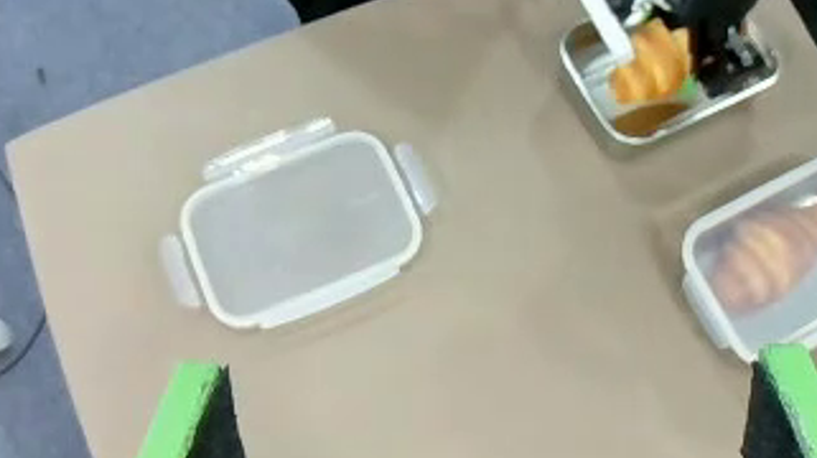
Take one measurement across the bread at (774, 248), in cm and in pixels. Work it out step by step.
True span: about 7.3 cm
Edge pixels: (762, 211), (788, 291)
Span in pixels = sqrt((788 - 762)^2 + (291 - 211)^2) = 84 px
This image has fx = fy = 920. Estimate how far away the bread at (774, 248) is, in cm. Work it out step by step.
Depth = focal length * true span / span in pixels = 920 * 7.3 / 84 = 80.0 cm
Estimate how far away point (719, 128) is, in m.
0.832
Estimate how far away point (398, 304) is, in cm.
73.5
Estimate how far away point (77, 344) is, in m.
0.694
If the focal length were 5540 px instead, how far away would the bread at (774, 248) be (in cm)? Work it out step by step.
Depth = focal length * true span / span in pixels = 5540 * 7.3 / 84 = 481.5 cm
